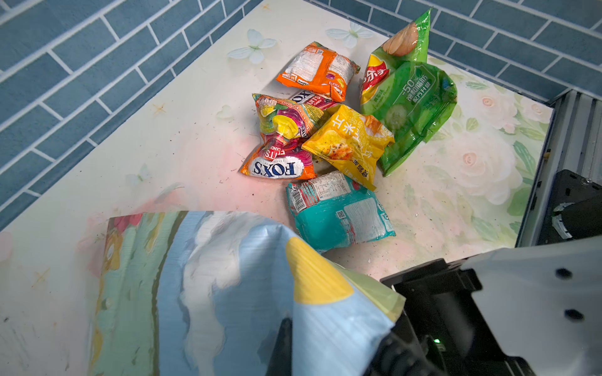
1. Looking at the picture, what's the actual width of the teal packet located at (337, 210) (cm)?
13.9 cm
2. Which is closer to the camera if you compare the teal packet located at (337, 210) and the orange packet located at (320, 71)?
the teal packet
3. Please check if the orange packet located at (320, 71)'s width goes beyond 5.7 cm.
yes
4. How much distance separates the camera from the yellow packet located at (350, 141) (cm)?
32.0 cm
